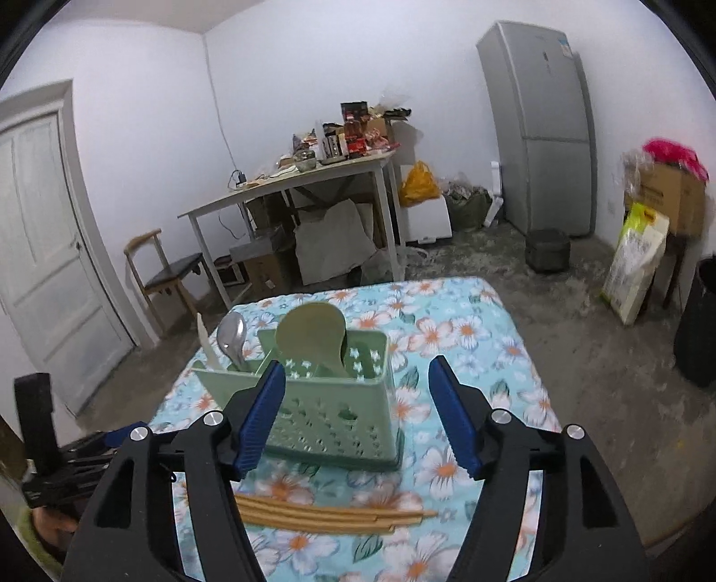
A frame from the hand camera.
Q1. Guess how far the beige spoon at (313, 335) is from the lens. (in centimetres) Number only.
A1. 22.2

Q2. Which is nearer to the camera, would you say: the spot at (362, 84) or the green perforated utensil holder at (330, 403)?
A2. green perforated utensil holder at (330, 403)

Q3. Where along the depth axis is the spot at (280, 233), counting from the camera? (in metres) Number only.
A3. 1.675

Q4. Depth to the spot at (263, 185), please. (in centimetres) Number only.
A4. 119.9

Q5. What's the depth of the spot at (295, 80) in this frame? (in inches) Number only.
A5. 72.7

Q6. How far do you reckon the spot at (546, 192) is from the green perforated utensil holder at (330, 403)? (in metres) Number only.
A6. 1.997

